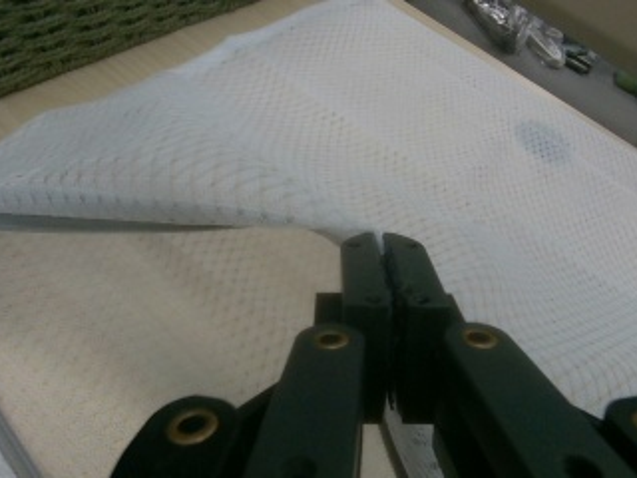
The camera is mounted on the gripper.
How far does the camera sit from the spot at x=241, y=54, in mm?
312 mm
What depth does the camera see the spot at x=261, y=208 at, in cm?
13.8 cm
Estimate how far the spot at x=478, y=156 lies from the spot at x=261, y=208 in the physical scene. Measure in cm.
22.6 cm
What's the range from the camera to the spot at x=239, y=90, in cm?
29.0 cm
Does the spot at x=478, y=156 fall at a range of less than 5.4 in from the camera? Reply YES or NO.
NO
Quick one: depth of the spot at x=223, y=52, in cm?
30.8 cm
